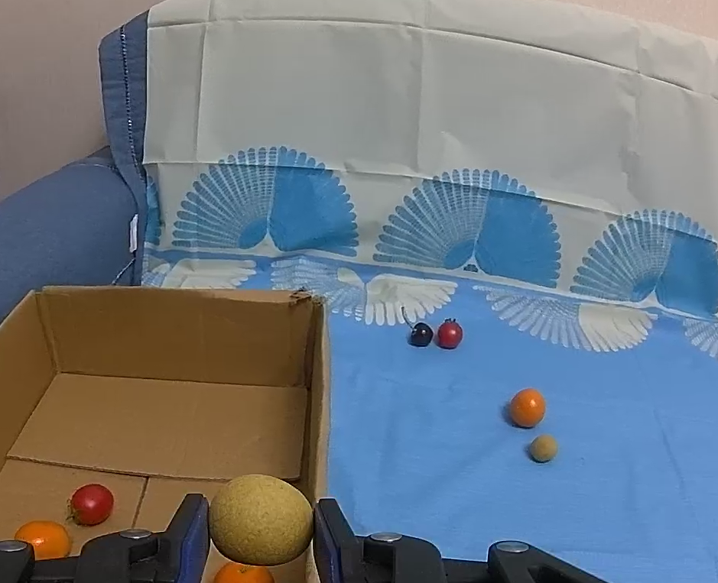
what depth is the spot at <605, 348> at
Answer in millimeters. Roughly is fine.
709 millimetres.
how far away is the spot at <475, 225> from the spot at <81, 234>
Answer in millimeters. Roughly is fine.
535 millimetres.
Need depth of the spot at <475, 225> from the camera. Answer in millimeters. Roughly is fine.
812 millimetres.
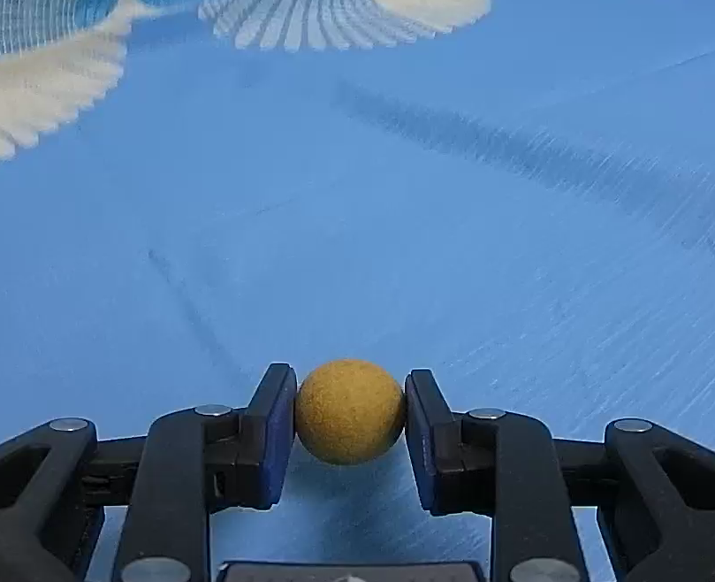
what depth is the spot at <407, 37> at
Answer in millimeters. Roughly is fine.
402 millimetres.
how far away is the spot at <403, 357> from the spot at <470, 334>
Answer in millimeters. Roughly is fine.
24 millimetres.
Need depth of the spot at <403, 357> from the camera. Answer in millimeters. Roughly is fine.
203 millimetres.
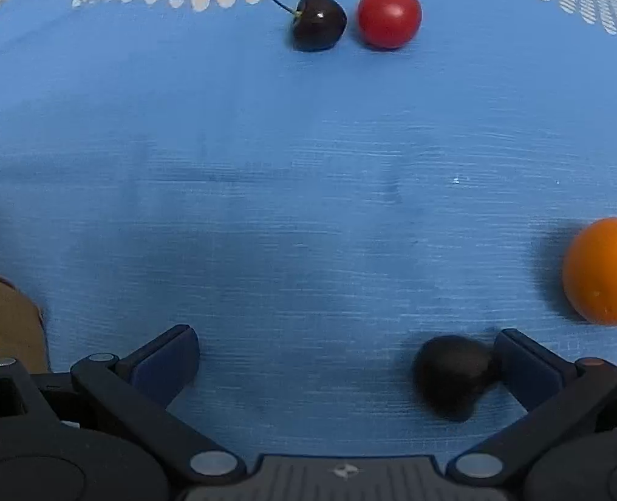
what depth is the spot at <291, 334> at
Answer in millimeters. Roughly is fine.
153 millimetres.
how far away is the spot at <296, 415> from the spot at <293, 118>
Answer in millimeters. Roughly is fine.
119 millimetres.
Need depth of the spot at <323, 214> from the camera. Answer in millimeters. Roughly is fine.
169 millimetres.
